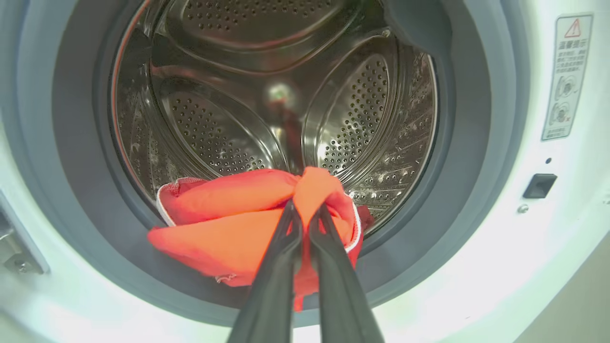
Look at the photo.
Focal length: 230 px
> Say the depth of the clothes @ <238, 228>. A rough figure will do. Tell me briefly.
Close to 12 cm.
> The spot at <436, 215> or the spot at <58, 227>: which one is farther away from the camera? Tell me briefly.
That would be the spot at <436, 215>.
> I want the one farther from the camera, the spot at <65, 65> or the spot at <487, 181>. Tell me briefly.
It would be the spot at <487, 181>.
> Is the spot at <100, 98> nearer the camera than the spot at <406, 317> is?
Yes
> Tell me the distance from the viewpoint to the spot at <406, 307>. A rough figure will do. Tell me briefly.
Maybe 23 cm.
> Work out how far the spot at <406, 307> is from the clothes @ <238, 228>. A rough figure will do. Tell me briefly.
21 cm or so.
